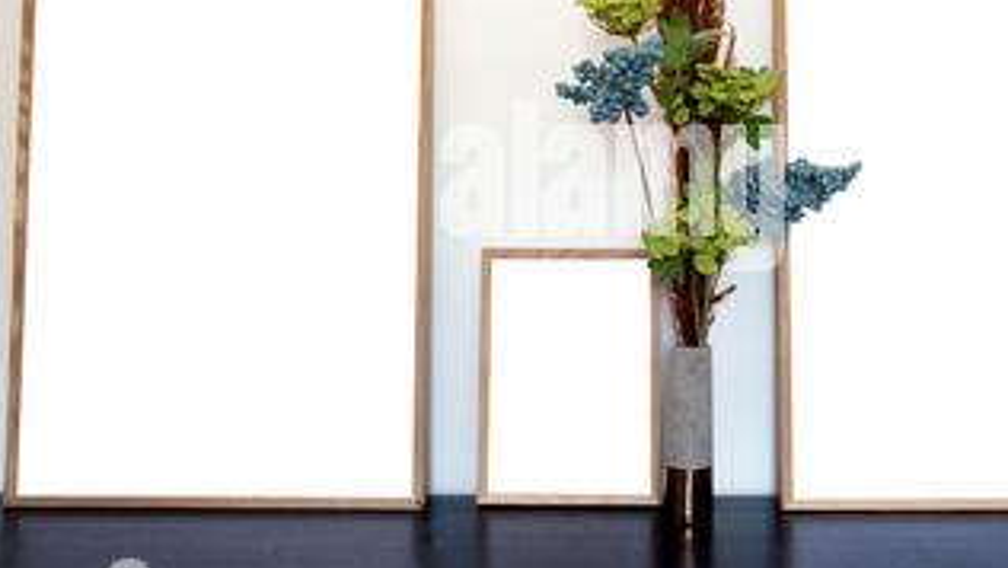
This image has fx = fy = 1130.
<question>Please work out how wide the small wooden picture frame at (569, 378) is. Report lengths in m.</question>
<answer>0.22 m</answer>
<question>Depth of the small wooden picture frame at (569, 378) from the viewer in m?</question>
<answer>1.39 m</answer>
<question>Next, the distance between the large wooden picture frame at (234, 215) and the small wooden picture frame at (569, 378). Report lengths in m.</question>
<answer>0.46 m</answer>
